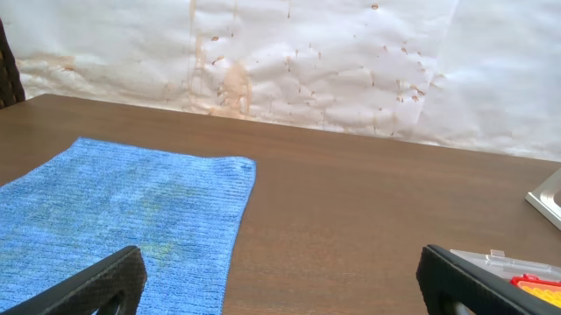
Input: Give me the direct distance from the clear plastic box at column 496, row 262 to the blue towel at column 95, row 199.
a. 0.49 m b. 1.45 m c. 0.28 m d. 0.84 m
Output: a
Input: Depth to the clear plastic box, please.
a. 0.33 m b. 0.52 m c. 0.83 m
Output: a
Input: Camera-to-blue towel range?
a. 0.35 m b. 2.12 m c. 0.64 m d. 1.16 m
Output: a
